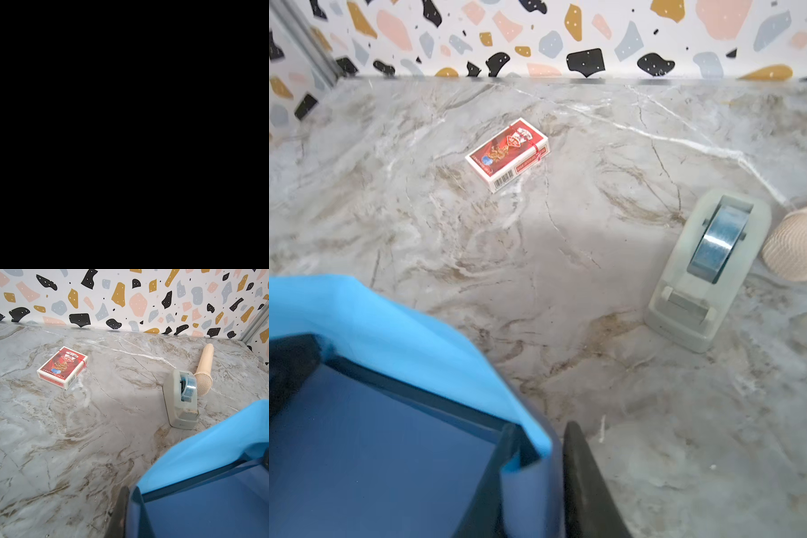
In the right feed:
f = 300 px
Q1. Depth to the grey tape dispenser @ (710, 265), please. In inches, please.
A1. 8.7 inches

Q2. How long is the grey tape dispenser @ (710, 265) from one end to the other? In inches, please.
A2. 4.7 inches

